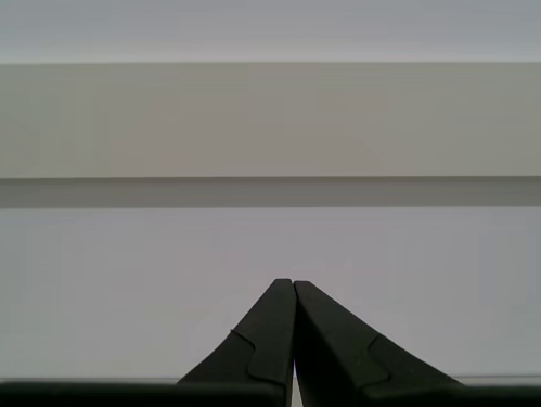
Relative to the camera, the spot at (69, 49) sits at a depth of 395mm.
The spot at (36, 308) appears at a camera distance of 466mm.
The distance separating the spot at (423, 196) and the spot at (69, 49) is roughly 380mm.
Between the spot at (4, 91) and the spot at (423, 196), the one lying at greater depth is the spot at (423, 196).
